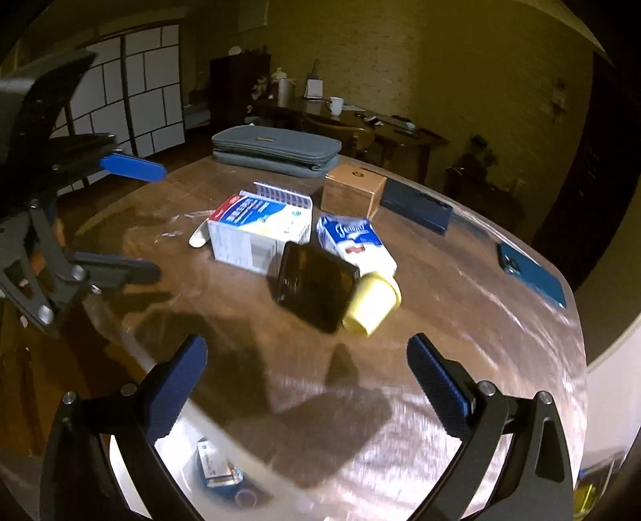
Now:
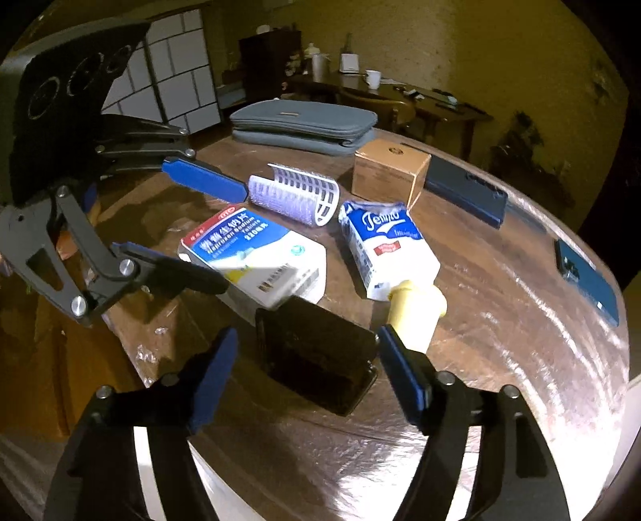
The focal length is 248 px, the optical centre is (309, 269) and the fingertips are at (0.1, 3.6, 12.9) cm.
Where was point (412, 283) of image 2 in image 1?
[378, 274]
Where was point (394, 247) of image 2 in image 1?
[360, 249]
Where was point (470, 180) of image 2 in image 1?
[419, 198]
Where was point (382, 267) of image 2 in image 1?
[352, 262]
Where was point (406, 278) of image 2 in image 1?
[373, 270]
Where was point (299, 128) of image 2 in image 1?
[273, 153]
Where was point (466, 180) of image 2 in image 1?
[416, 198]
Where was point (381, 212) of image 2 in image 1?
[350, 224]
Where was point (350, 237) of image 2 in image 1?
[326, 242]
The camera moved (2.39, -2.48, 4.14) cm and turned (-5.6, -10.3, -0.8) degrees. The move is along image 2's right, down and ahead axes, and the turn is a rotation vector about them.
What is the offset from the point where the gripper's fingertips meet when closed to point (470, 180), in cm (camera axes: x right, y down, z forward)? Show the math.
Same point in image 1: (419, 198)
Lens distortion: too large to triangulate
Depth ≈ 23.4 cm
Right of the camera ≈ 19.0 cm
Down from the camera ≈ -10.5 cm
Offset = (right, down, depth) - fingertips = (19.0, -10.5, 23.4) - (0.1, 3.6, 12.9) = (18.9, -14.1, 10.5) cm
Is that point where the fingertips would close? no
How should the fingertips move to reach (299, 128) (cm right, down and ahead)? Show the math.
Same point in image 1: (273, 153)
Lens distortion: too large to triangulate
Depth ≈ 28.4 cm
Right of the camera ≈ -1.4 cm
Down from the camera ≈ -18.3 cm
Offset = (right, down, depth) - fingertips = (-1.4, -18.3, 28.4) - (0.1, 3.6, 12.9) = (-1.5, -21.9, 15.5) cm
Is that point where the fingertips would close? no
